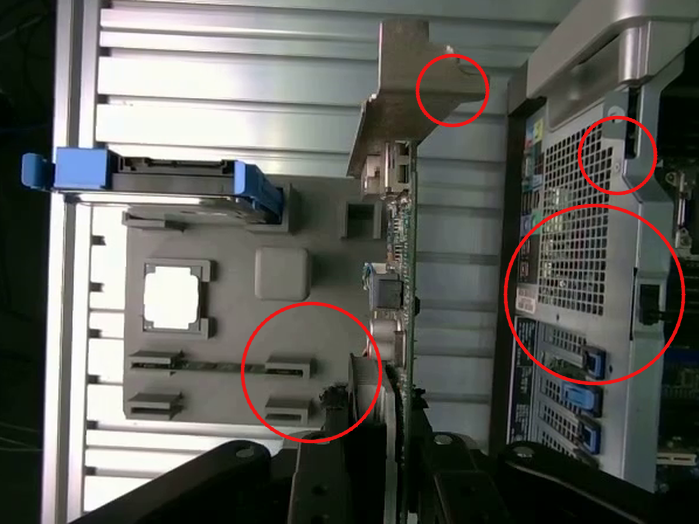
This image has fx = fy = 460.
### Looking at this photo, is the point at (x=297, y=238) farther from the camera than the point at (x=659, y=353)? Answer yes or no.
yes

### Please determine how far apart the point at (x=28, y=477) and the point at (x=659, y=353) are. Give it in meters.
1.603 meters

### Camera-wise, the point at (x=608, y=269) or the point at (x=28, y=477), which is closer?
the point at (x=608, y=269)

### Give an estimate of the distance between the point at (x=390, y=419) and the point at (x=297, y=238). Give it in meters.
0.273 meters

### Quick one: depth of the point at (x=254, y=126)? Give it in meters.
0.391 meters

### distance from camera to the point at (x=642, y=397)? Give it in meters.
0.222 meters

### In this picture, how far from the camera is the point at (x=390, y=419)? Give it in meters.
0.126 meters

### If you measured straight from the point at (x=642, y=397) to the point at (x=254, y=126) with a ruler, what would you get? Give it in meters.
0.333 meters

